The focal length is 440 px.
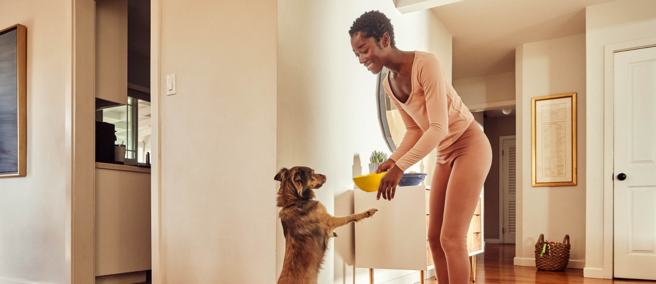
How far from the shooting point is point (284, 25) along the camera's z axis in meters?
2.17

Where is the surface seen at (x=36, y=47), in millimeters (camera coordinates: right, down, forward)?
(-2139, -691, 3230)

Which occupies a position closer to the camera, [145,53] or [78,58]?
[78,58]

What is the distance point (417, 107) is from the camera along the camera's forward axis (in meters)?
1.86

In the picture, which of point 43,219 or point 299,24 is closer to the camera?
point 299,24

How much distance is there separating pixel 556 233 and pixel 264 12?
4070 mm

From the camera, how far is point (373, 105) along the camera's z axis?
300cm

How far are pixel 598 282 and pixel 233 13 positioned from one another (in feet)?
11.4

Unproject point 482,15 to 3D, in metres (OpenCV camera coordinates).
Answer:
(1.46, -1.19, 4.18)

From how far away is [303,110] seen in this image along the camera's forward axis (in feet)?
7.46

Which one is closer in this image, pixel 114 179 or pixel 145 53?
pixel 114 179

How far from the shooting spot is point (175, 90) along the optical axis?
250cm

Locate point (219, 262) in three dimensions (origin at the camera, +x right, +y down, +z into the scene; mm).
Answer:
(-546, 605, 2223)

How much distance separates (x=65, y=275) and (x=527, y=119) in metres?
4.59

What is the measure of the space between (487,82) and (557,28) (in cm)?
160

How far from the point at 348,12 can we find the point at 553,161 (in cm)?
324

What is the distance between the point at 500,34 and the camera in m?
4.67

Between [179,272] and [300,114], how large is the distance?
3.53 ft

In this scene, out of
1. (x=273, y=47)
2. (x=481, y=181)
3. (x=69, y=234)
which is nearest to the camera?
(x=481, y=181)

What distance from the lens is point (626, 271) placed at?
12.3ft

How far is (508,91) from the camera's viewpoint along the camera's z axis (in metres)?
5.94

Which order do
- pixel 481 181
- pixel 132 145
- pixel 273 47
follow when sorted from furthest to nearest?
1. pixel 132 145
2. pixel 273 47
3. pixel 481 181

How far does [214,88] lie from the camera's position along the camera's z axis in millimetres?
2330
